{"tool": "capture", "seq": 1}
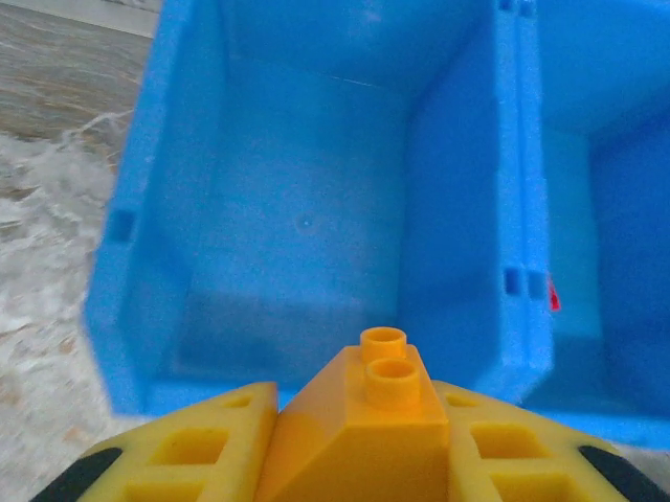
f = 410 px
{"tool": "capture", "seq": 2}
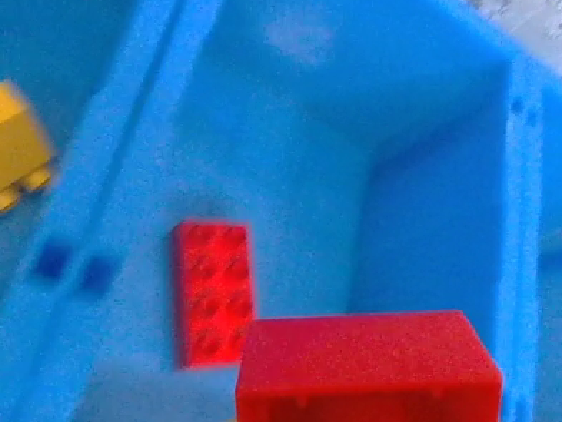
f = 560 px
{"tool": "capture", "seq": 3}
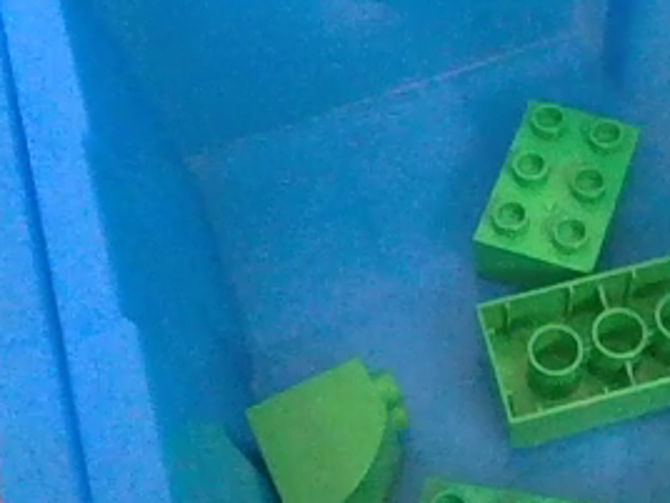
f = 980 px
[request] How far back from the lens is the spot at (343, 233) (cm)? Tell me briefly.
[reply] The camera is 27.8cm from the spot at (343, 233).
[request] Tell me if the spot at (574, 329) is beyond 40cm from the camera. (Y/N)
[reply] N.
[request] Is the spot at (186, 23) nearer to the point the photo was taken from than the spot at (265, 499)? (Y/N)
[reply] N.
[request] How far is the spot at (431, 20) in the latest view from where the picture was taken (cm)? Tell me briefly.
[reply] Estimated at 27.7cm.
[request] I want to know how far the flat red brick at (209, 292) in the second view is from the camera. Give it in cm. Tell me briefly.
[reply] Roughly 24.8cm from the viewpoint.
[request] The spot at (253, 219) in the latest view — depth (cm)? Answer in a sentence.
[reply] The spot at (253, 219) in the latest view sits about 28.4cm away.
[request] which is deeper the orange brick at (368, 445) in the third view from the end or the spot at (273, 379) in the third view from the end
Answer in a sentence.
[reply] The spot at (273, 379) in the third view from the end is the more distant one.
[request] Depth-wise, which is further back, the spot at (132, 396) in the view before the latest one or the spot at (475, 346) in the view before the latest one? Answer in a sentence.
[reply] It would be the spot at (132, 396) in the view before the latest one.
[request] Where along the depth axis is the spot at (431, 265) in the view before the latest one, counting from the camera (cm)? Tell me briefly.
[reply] About 25.0cm.
